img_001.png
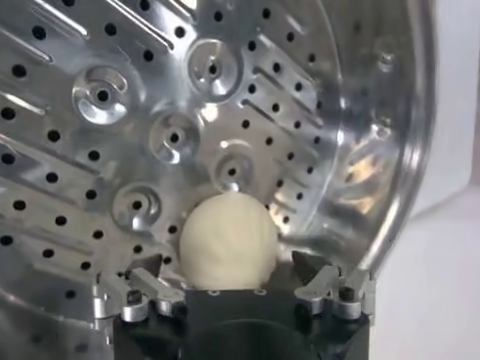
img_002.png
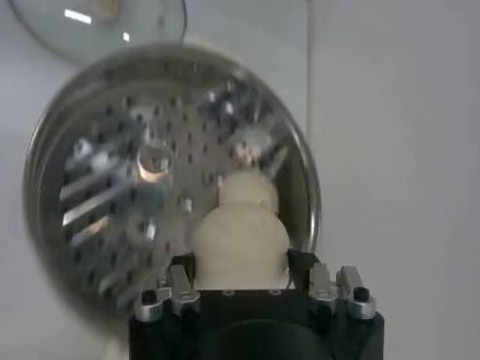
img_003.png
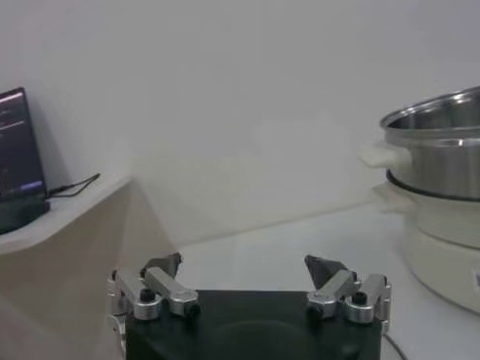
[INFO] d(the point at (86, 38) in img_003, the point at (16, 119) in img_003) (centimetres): 25
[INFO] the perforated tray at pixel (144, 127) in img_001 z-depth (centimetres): 20
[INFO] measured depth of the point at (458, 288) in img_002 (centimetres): 38
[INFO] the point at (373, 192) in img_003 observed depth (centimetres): 45
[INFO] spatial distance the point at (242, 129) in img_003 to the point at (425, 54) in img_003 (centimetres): 40
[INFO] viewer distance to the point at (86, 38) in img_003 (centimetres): 71
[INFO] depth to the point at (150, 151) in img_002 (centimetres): 36
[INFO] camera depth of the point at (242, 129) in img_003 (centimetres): 72
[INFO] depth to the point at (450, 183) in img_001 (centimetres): 58
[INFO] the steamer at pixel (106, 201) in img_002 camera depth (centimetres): 33
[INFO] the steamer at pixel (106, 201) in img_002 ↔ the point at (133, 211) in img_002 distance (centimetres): 3
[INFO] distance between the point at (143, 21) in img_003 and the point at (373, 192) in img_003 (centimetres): 58
